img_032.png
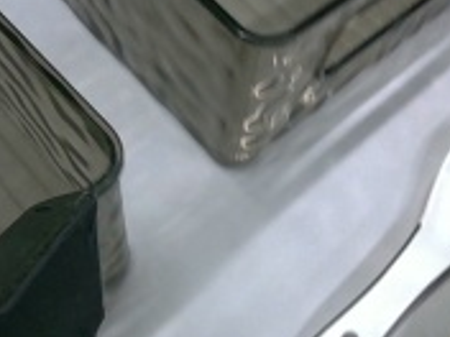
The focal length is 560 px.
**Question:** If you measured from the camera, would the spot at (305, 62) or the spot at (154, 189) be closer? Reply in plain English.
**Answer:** The spot at (305, 62) is nearer.

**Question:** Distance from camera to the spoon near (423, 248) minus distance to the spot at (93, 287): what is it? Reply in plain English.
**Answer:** 9.6 centimeters farther.

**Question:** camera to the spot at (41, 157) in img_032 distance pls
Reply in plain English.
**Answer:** 20.4 centimeters from the camera.

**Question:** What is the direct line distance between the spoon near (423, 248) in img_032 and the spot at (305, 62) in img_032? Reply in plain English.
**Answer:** Straight line: 7.9 centimeters.

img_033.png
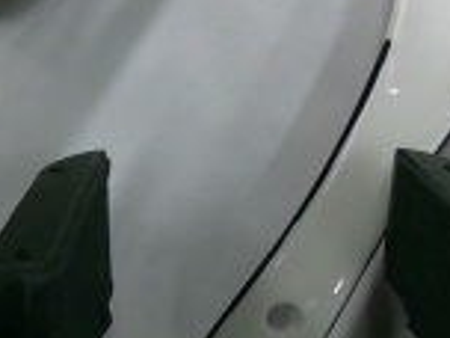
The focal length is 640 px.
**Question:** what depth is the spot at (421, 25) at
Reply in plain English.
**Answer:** Roughly 11.2 centimeters.

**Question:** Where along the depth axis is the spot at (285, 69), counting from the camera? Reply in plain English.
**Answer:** It's 12.2 centimeters away.

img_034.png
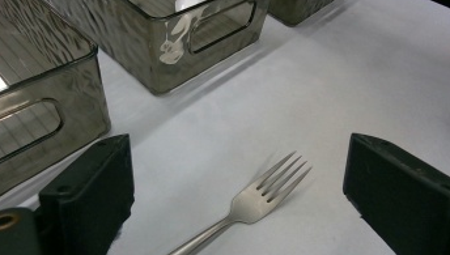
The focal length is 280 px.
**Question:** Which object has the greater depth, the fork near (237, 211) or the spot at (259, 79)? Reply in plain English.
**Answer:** The spot at (259, 79) is further away.

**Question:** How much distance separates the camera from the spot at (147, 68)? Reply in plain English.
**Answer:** The camera is 23.1 centimeters from the spot at (147, 68).

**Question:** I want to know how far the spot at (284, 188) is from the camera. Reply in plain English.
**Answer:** About 21.4 centimeters from the camera.

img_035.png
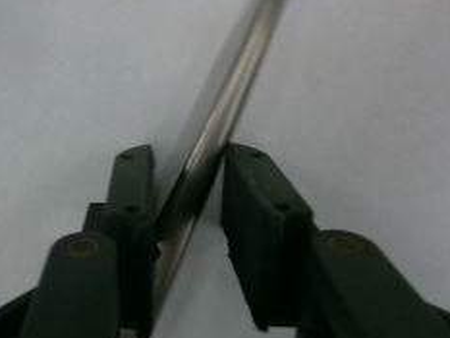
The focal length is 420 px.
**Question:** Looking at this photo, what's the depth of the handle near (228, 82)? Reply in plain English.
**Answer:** Roughly 10.7 centimeters from the viewpoint.

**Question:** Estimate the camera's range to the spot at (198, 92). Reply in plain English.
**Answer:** It's roughly 10.6 centimeters from the lens.

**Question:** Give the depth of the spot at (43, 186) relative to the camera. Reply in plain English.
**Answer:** Around 10.3 centimeters.

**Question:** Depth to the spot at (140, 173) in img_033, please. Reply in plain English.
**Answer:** Around 11.9 centimeters.

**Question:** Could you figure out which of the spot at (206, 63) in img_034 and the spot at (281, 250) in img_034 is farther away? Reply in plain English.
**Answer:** The spot at (206, 63) in img_034 is further away.

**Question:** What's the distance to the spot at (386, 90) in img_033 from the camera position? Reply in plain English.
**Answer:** 11.1 centimeters, roughly.

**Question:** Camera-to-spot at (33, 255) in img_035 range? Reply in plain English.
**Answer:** About 10.5 centimeters.

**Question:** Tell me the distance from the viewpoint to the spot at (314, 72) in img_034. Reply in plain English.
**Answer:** About 30.6 centimeters from the camera.

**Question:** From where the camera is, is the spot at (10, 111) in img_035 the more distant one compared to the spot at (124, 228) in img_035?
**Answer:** Yes

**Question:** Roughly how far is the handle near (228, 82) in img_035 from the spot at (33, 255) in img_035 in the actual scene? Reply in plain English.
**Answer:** Roughly 6.8 centimeters.

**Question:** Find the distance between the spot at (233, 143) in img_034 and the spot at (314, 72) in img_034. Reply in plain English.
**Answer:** Estimated: 13.5 centimeters.

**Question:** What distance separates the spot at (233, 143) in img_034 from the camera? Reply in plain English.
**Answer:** I'd estimate 23.3 centimeters.

